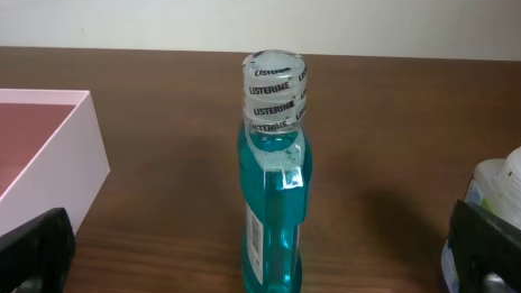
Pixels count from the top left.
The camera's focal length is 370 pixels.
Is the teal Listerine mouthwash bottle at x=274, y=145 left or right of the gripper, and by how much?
right by 1.3 centimeters
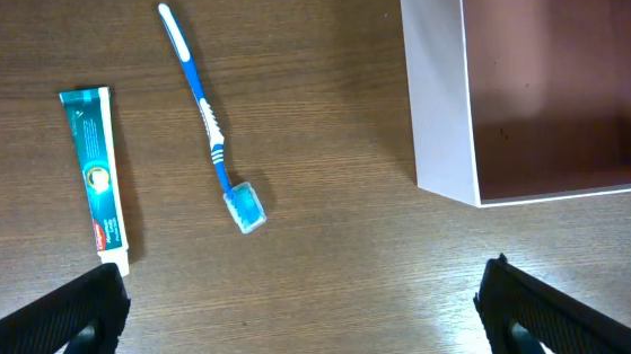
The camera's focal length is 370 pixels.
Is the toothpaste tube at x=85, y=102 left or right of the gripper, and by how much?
left by 16.7 centimeters
